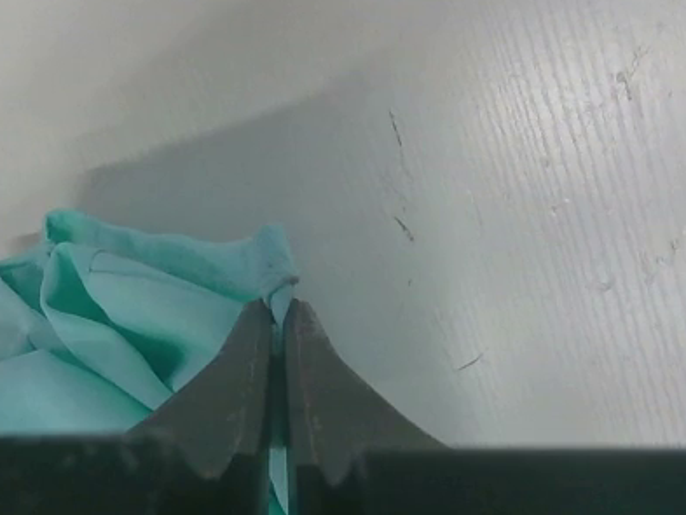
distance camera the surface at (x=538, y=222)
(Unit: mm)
~284 mm.
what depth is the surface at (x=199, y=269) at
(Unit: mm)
~201 mm.
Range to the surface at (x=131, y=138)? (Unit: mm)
~296 mm.
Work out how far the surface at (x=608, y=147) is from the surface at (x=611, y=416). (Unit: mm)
~119 mm.
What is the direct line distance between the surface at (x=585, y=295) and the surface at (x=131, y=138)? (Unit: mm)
~206 mm.
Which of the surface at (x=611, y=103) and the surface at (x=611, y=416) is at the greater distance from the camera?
The surface at (x=611, y=416).
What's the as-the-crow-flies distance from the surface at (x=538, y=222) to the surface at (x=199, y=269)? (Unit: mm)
~149 mm.
